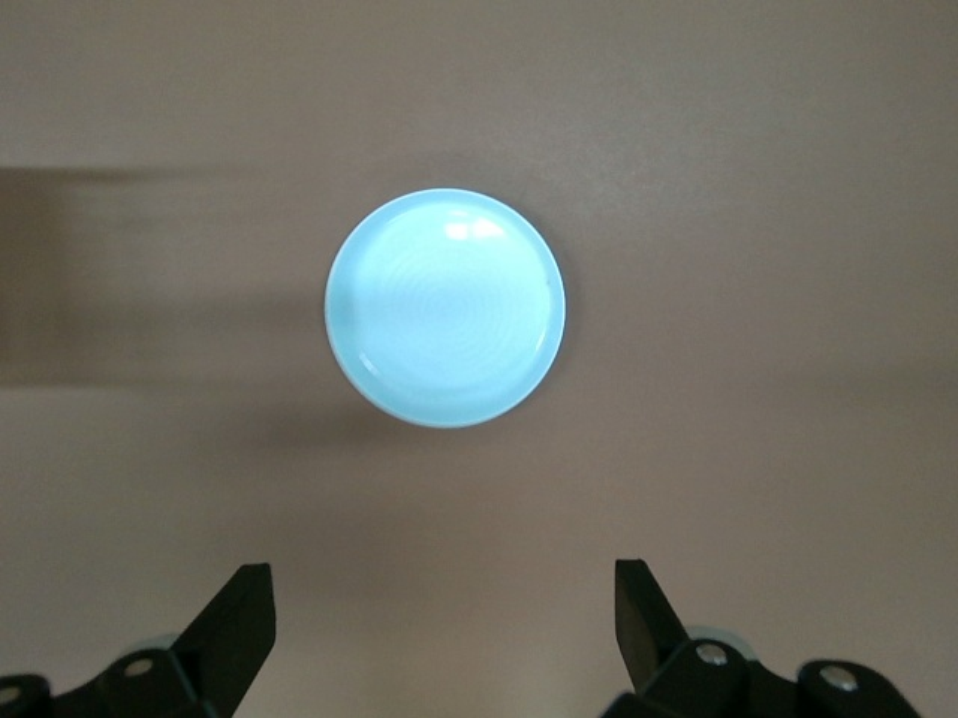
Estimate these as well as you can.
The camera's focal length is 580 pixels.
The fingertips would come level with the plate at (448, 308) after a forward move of 30.3 cm.
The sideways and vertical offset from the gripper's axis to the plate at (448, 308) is 1.3 cm to the left and 6.7 cm up.
